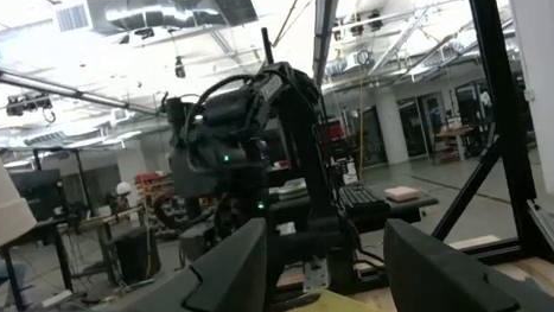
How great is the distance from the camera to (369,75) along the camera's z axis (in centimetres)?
517.6

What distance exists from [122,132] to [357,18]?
336.4 cm

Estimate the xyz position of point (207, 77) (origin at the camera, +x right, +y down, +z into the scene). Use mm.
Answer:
(-913, -1025, 5128)

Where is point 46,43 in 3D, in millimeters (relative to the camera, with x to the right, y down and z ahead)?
(-2283, -1118, 3915)

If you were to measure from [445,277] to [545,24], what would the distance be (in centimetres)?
414.1

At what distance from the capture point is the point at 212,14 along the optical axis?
12.915 feet

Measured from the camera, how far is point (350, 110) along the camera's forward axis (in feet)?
17.043

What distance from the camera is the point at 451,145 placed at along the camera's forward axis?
16.805 feet

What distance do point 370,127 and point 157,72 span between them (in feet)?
9.422

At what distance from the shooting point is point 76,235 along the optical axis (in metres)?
3.727

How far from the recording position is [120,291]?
11.712ft

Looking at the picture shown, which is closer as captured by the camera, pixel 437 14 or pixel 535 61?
pixel 535 61

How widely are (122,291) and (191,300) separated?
3977mm

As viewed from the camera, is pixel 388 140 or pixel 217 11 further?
pixel 388 140

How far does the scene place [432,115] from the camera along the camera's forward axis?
5.152 meters

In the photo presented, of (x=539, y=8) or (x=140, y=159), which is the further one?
(x=140, y=159)

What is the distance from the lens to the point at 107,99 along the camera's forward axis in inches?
193.17

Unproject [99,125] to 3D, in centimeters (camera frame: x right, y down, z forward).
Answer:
(-225.7, -38.8, 497.3)

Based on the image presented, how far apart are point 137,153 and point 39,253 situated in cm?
178.7

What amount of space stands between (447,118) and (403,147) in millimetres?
753

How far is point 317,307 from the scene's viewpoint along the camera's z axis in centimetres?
56.8
